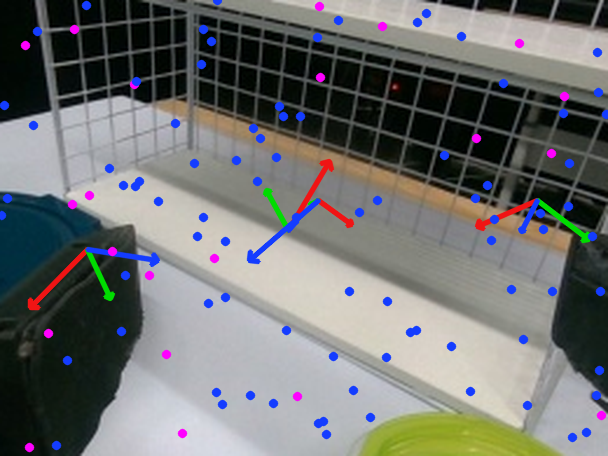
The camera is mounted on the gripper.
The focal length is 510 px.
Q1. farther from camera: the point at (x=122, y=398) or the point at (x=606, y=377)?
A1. the point at (x=122, y=398)

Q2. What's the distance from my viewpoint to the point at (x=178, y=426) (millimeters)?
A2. about 266 millimeters

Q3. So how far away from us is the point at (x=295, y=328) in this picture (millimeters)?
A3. about 342 millimeters

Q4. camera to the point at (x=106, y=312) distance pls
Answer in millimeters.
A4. about 81 millimeters

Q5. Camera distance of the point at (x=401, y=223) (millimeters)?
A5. about 486 millimeters

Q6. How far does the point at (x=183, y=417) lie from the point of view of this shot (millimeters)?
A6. about 271 millimeters

